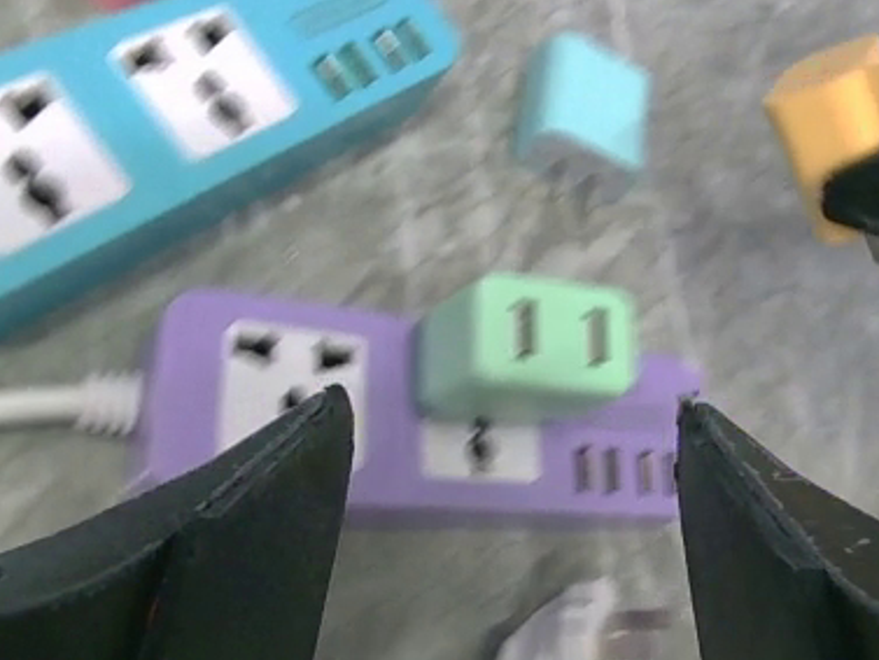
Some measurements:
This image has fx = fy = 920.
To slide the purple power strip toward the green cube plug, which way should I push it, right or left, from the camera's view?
right
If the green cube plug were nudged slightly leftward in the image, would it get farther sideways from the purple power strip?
no
